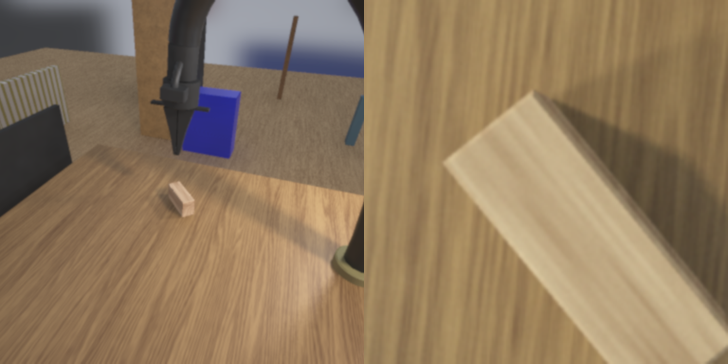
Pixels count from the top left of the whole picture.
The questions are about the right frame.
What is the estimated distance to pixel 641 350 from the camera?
0.230m

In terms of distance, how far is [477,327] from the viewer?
27.7cm

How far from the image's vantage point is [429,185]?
0.907 feet

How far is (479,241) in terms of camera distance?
0.276 m

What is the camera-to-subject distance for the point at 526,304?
0.904ft

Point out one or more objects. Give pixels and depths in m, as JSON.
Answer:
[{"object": "block", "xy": [592, 250], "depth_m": 0.229}]

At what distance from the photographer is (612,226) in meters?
0.229
